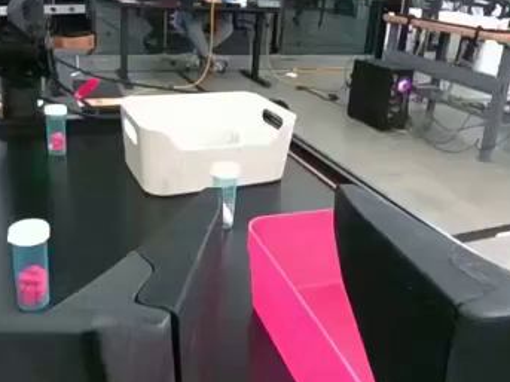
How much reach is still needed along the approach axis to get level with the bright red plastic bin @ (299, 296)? about 0.14 m
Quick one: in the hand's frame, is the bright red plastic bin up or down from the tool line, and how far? down 0.14 m
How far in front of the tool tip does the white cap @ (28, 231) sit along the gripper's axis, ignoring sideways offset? about 0.20 m
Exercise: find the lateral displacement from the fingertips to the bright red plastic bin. right 0.02 m
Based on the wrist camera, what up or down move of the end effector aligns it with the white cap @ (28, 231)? down 0.13 m
